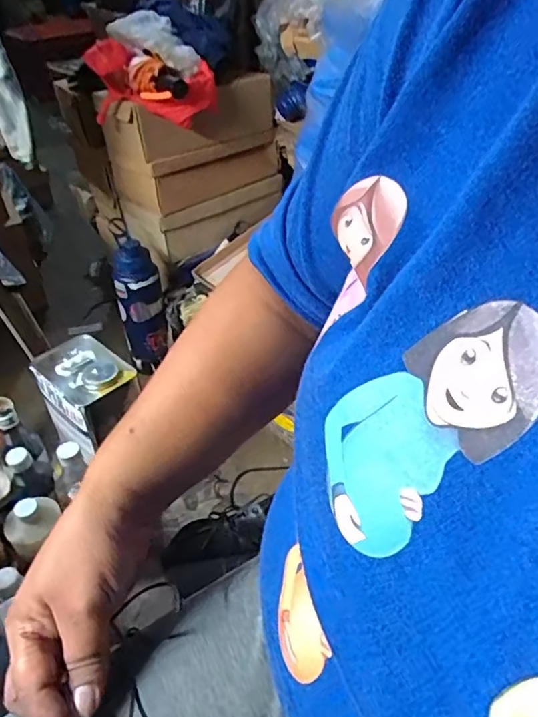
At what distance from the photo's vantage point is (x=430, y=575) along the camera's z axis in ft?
0.51

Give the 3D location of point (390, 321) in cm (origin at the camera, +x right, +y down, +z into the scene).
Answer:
(4.2, -1.3, 18.2)

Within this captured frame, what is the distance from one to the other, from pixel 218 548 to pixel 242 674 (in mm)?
526

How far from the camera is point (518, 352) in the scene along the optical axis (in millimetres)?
155

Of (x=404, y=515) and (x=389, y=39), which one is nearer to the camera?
(x=404, y=515)

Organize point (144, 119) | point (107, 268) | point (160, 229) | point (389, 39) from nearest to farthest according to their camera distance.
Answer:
point (389, 39)
point (144, 119)
point (160, 229)
point (107, 268)

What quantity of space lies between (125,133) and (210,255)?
0.952 ft

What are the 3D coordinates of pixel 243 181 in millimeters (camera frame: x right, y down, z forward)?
(-54, -379, 1139)

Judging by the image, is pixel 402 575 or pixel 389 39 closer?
pixel 402 575

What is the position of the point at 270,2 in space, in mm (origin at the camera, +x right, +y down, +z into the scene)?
(2, -704, 1053)

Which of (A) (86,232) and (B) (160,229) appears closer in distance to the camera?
(B) (160,229)

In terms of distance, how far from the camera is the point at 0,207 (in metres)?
1.22

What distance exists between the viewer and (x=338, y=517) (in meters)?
0.18

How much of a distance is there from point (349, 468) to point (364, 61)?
0.17 meters

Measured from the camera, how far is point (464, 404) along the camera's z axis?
16.1 centimetres

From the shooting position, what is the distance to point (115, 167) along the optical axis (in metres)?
1.05

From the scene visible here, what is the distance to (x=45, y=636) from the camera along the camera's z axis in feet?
0.94

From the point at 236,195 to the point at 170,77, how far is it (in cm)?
27.4

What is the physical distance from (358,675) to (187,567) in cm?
67.9

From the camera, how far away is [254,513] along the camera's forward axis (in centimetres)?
79.5

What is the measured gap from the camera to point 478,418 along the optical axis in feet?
0.52

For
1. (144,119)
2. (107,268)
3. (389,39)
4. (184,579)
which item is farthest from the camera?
(107,268)

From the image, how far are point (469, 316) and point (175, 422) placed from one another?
0.21 m
